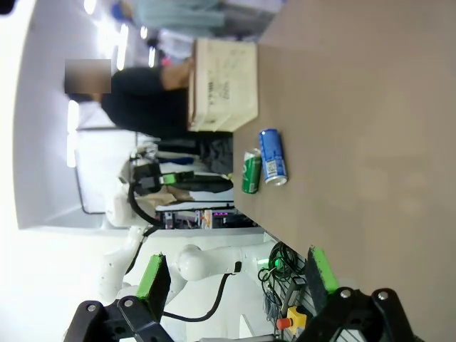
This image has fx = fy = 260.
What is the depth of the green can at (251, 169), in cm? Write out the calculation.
True size ≈ 14.0 cm
Edge pixels: (250, 193), (253, 149)
Apparent size = √((253 − 250)² + (193 − 149)²) = 44 px
Depth = focal length × true size ÷ apparent size = 260 × 14.0 ÷ 44 = 82.7 cm
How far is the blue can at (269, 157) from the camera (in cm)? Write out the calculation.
True size ≈ 5.1 cm
Edge pixels: (261, 159), (282, 155)
Apparent size = √((282 − 261)² + (159 − 155)²) = 21 px
Depth = focal length × true size ÷ apparent size = 260 × 5.1 ÷ 21 = 63.1 cm
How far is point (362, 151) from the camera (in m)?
0.330
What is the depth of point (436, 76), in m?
0.190
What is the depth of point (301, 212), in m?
0.523
